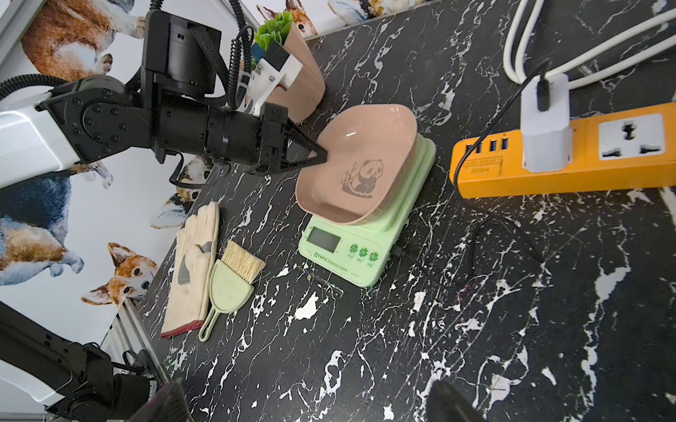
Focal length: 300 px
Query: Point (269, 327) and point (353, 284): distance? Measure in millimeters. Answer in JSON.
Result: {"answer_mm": 142}
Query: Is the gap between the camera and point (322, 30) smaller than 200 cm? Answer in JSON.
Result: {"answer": true}
